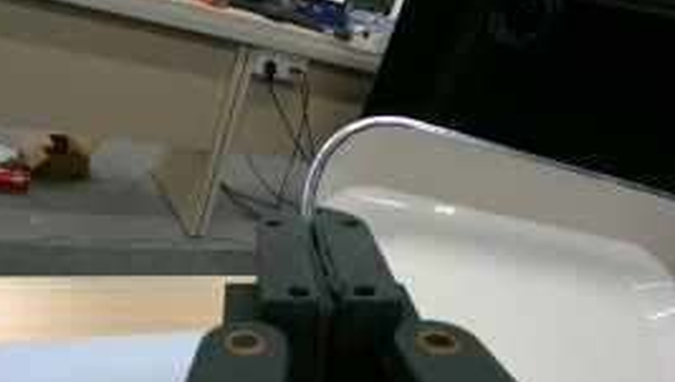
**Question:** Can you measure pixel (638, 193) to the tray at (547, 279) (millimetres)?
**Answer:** About 44 mm

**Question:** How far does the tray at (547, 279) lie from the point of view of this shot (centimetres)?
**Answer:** About 20.7 cm

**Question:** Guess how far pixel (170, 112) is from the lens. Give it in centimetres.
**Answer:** About 156.6 cm

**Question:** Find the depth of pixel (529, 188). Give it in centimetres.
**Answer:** About 20.2 cm

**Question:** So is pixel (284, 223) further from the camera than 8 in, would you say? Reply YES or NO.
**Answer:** NO

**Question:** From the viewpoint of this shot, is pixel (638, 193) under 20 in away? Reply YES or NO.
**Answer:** YES

